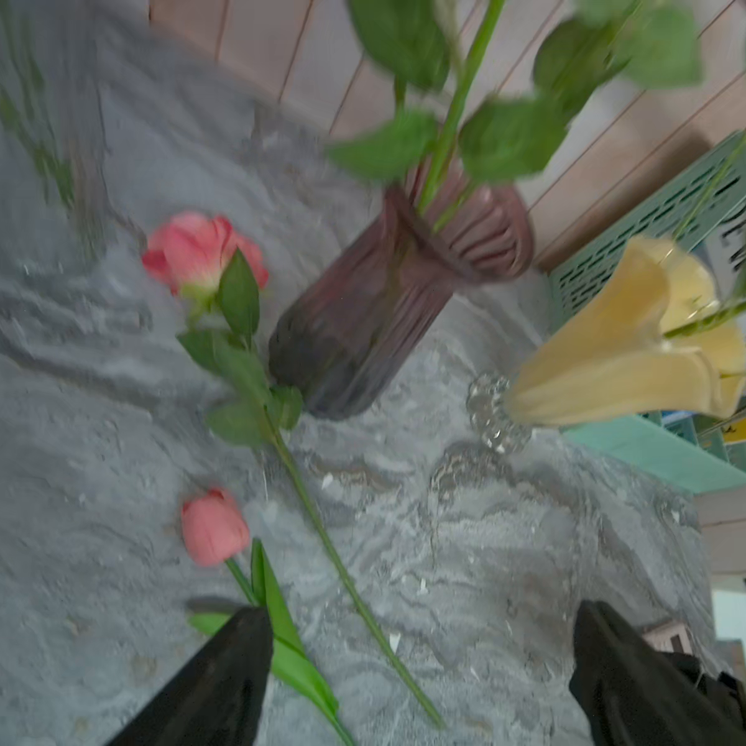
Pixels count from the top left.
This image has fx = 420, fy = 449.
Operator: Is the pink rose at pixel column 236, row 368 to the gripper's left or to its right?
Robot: left
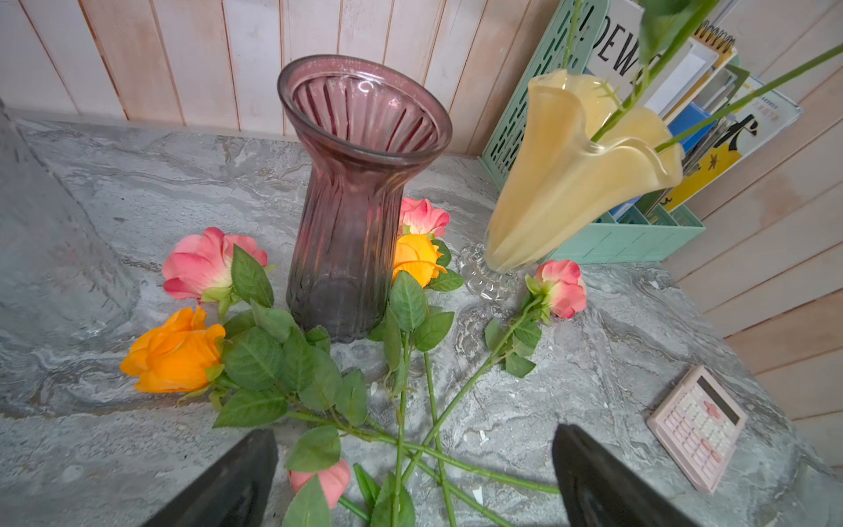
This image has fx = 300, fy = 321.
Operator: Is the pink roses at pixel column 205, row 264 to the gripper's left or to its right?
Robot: left
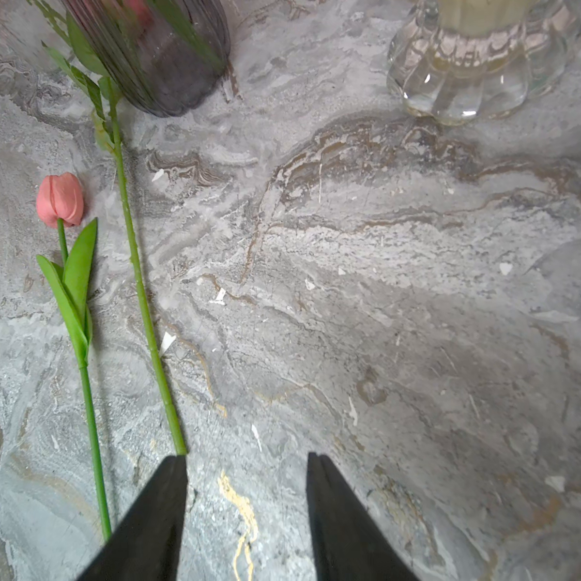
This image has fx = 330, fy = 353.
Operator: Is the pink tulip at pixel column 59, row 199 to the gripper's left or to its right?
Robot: left
